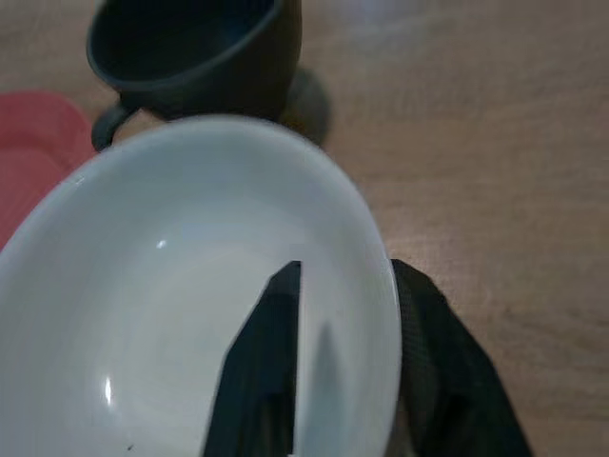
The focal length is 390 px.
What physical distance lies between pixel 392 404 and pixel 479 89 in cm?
14.0

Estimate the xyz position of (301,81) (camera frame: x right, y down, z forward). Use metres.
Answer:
(-0.001, -0.073, 0.197)

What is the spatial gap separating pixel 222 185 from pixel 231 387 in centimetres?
8.3

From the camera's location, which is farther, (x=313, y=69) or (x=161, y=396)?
(x=313, y=69)

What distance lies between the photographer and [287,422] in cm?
6.8

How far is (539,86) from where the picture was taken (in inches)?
6.23

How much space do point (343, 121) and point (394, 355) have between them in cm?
12.4

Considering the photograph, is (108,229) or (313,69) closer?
(108,229)

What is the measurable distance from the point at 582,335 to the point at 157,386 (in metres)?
0.141

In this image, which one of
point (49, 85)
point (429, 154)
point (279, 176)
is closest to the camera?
point (279, 176)

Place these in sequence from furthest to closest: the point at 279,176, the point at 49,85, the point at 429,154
the point at 49,85 → the point at 429,154 → the point at 279,176

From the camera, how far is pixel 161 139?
12.9cm

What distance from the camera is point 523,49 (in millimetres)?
168

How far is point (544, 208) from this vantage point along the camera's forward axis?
5.49 inches

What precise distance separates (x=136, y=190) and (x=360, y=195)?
0.277 feet

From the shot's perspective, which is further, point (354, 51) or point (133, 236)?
point (354, 51)

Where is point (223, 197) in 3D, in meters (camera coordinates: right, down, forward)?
(-0.029, -0.010, 0.141)

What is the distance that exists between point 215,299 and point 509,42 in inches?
6.58

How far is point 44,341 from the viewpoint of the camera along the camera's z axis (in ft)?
0.434

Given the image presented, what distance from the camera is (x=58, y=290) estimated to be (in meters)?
0.136

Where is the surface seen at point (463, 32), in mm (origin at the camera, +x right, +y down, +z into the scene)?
(75, -91, 182)

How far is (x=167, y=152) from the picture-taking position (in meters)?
0.131

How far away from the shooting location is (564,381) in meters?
0.118
